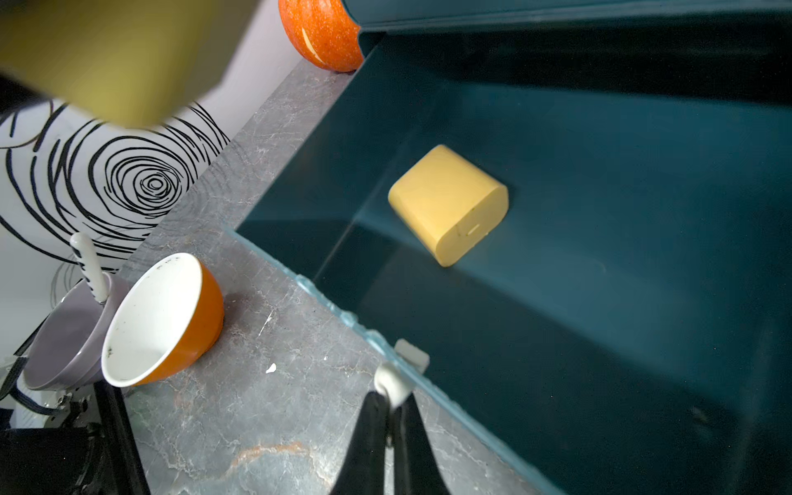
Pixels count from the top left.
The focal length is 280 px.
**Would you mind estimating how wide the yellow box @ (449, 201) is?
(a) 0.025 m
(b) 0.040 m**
(b)

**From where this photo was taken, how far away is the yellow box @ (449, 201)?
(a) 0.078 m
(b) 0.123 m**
(b)

